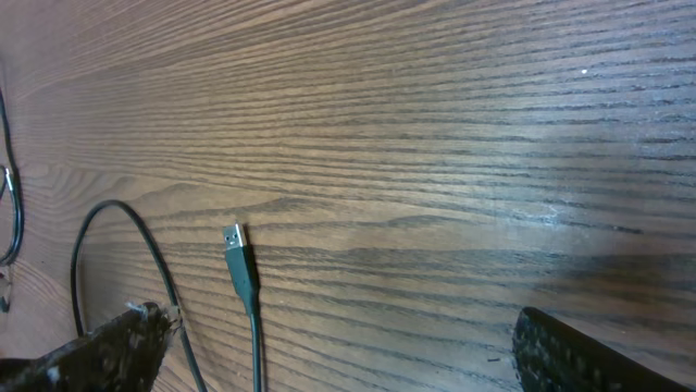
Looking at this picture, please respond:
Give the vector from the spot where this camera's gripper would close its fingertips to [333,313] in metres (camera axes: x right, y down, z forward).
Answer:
(-0.005, 0.021, 0.071)

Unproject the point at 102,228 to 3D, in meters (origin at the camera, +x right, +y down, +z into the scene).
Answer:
(-0.214, 0.030, 0.308)

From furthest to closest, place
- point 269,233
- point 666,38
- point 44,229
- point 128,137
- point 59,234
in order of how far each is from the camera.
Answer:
point 44,229 > point 59,234 > point 128,137 > point 269,233 > point 666,38

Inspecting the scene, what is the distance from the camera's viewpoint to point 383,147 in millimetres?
150

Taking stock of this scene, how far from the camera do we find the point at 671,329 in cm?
9.9

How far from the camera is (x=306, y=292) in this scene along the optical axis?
6.89 inches

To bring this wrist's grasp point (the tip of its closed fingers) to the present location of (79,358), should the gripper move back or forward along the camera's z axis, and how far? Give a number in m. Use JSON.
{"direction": "back", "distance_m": 0.031}

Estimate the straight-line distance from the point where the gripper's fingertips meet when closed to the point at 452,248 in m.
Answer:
0.058

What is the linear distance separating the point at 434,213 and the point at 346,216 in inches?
1.64

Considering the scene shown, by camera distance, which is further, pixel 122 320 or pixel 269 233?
pixel 269 233

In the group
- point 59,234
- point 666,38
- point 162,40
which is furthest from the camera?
point 59,234

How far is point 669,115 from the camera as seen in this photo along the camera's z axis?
0.099 m

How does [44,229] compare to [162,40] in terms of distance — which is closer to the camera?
[162,40]

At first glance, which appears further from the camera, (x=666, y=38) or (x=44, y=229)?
(x=44, y=229)

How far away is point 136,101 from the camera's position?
27.4 centimetres

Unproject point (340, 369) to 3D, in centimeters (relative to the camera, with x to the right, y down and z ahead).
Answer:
(-0.2, 8.2, 16.4)

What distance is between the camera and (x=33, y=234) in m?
0.420

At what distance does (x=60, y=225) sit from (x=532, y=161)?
17.53 inches

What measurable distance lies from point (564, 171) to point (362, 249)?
0.273 feet

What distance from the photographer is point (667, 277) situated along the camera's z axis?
0.099 meters

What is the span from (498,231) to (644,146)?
0.048 m

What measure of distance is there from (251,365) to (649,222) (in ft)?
0.633

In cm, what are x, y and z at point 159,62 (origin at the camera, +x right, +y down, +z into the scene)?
(-13.5, -9.6, 25.5)

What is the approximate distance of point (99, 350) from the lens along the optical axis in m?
0.068

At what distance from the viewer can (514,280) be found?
0.399 feet

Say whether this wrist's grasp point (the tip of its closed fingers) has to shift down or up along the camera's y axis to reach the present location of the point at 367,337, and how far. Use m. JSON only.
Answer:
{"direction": "down", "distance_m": 0.028}

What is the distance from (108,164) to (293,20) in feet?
0.741
